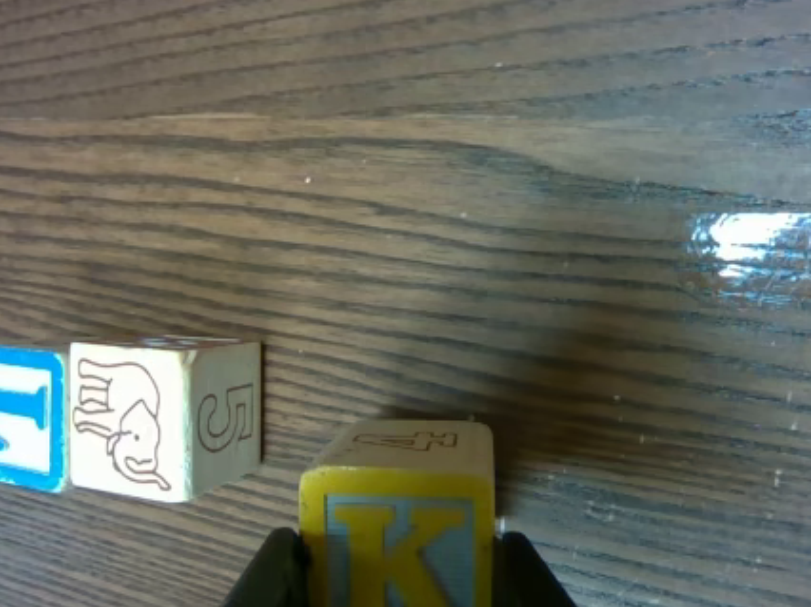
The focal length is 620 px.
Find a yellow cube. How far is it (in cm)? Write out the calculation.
Pixel: (398, 484)
Opposite edges: (304, 537), (492, 542)
Span in pixels = sqrt((492 - 304)**2 + (542 - 537)**2) = 188 px
Real span ~ 2.6 cm
Distance from the camera = focal length * real span / span in pixels = 620 * 2.6 / 188 = 8.6 cm
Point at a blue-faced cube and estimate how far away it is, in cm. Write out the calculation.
Pixel: (14, 377)
Opposite edges: (16, 349), (16, 484)
Span in pixels = 484 - 349 = 135 px
Real span ~ 3.0 cm
Distance from the camera = focal length * real span / span in pixels = 620 * 3.0 / 135 = 13.8 cm
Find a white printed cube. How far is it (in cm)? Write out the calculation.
Pixel: (166, 391)
Opposite edges: (71, 419), (259, 419)
Span in pixels = 259 - 71 = 188 px
Real span ~ 3.8 cm
Distance from the camera = focal length * real span / span in pixels = 620 * 3.8 / 188 = 12.5 cm
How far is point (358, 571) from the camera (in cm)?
8.4
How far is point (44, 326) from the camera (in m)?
0.168
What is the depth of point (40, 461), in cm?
13.0
